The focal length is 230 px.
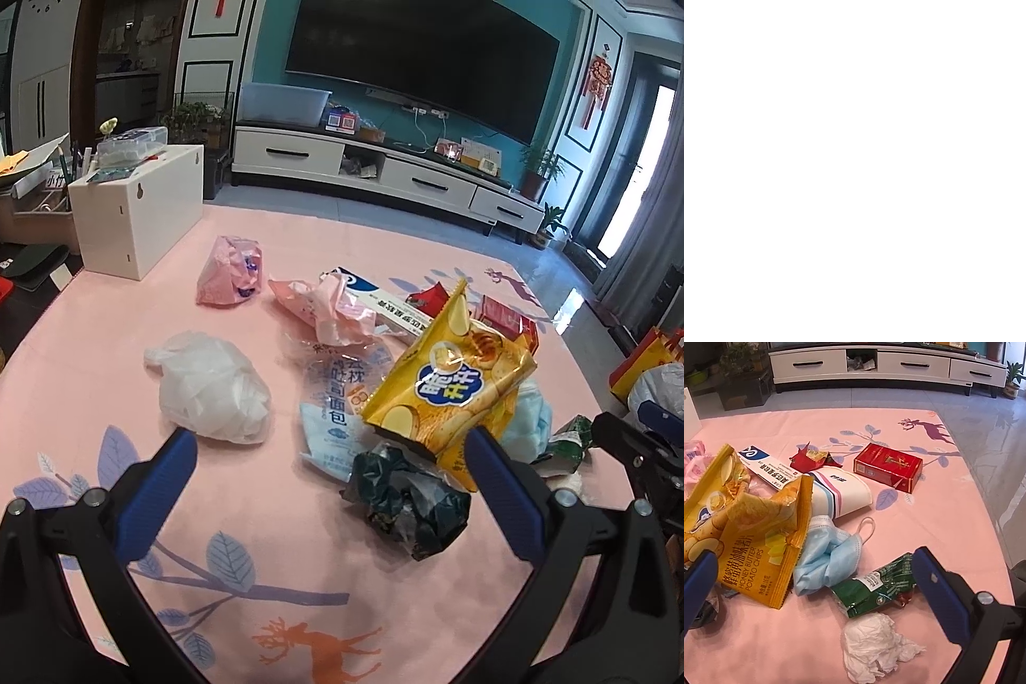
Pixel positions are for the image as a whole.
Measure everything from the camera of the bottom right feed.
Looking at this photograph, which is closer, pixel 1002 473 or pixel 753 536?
pixel 753 536

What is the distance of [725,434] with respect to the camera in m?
0.44

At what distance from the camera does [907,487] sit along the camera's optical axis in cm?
31.5

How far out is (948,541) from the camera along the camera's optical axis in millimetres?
268

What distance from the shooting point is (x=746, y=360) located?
1506mm

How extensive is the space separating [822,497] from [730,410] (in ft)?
6.00

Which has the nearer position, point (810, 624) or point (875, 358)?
point (810, 624)

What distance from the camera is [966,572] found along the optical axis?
0.784 ft

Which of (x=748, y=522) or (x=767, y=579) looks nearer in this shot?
(x=748, y=522)

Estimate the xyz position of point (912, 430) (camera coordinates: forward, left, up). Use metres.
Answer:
(0.434, -0.119, 0.159)

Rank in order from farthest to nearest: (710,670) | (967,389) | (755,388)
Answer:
(967,389), (755,388), (710,670)

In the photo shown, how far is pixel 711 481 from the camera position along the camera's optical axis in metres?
0.19

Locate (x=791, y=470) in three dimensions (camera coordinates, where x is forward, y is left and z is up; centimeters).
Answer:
(31.8, 9.0, 6.0)

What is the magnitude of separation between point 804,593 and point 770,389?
189.2 cm

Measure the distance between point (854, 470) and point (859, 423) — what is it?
15.9cm

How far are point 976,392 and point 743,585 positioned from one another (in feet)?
7.63

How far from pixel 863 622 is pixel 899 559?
0.06 meters

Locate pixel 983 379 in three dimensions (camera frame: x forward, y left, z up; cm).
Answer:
(158.1, -120.7, 110.8)

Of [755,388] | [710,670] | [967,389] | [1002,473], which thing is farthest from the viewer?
[967,389]

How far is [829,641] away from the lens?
0.19m

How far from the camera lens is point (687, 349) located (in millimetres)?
1925

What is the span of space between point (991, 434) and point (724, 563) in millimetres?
1591

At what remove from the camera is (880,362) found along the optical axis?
5.022ft
